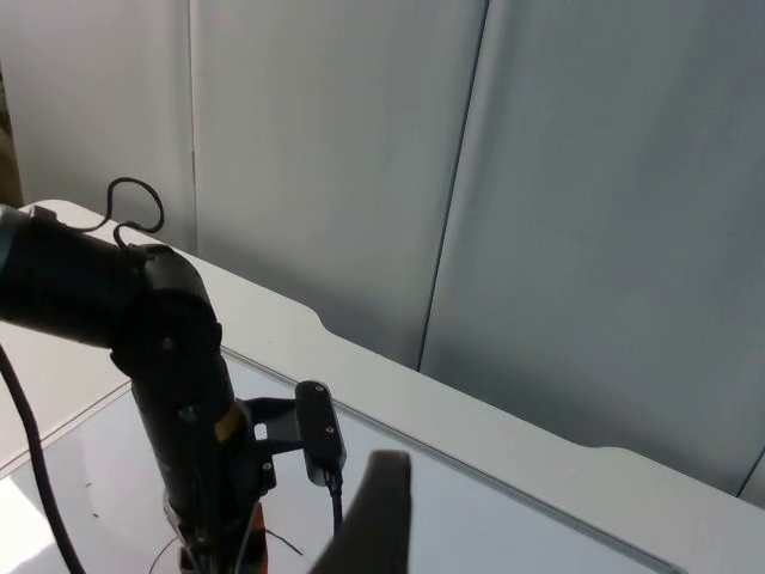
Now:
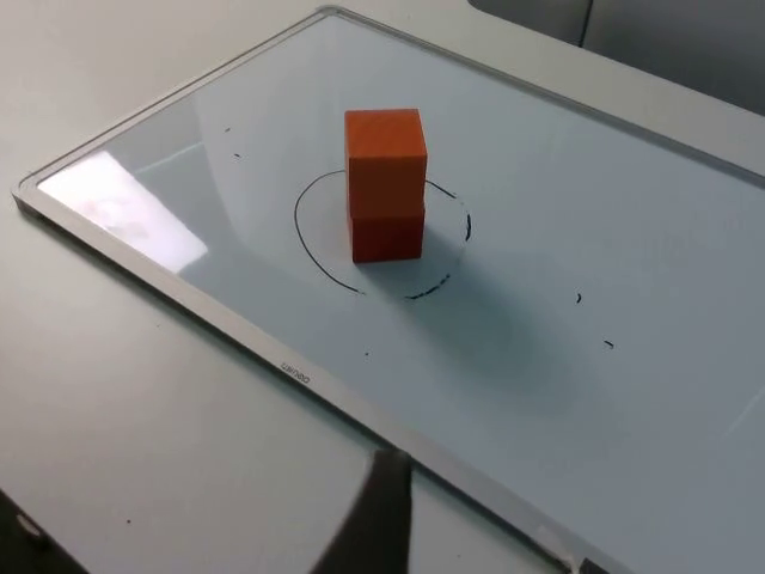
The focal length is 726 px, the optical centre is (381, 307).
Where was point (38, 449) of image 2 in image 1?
out of view
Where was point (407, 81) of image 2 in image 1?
hidden
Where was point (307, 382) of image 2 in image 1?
out of view
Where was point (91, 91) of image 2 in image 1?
out of view
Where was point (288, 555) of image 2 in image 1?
out of view
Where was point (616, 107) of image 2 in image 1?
[446, 438]
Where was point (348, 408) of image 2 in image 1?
out of view
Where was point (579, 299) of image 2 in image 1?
out of view
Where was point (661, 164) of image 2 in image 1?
[483, 502]
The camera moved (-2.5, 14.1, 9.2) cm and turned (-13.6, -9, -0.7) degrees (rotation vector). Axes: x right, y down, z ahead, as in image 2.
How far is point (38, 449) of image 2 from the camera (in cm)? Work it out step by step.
In image 1: out of view, so can't triangulate
Depth by eye ≈ 42.6 cm
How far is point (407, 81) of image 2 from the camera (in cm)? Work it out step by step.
In image 1: hidden, so can't triangulate
Depth by eye ≈ 68.4 cm
